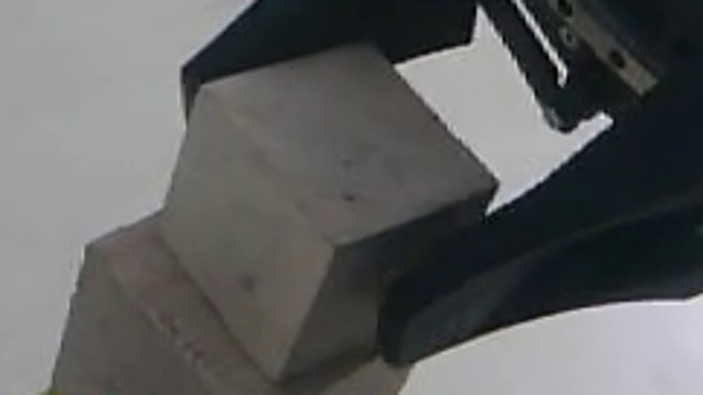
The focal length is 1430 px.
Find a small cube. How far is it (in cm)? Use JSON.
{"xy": [318, 178], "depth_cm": 23.7}
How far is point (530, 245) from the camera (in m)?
0.228
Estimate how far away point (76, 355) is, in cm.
28.7
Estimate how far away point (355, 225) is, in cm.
23.4
